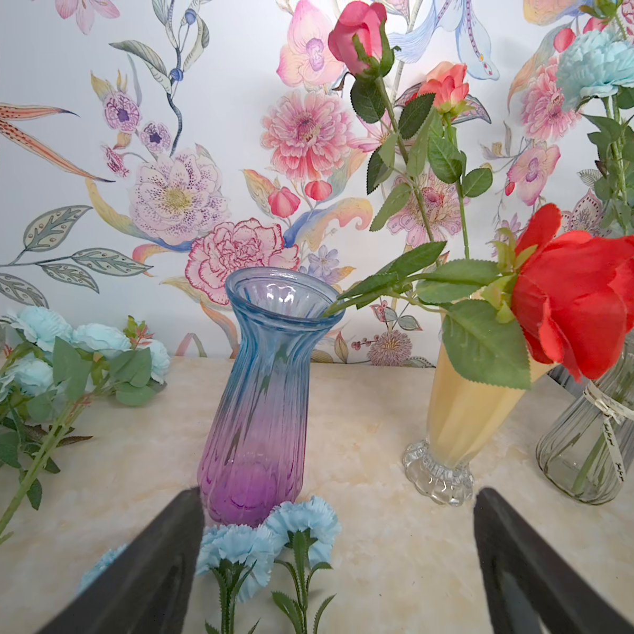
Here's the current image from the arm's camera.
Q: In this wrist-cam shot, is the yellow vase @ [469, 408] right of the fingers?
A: Yep.
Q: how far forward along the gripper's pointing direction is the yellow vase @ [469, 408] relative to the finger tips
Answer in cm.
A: 22.8
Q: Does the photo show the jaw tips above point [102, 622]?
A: Yep.
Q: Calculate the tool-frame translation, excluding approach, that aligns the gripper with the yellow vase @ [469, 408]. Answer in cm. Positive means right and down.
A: [13.7, 16.9]
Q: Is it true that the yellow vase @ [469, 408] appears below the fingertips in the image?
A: Nope.
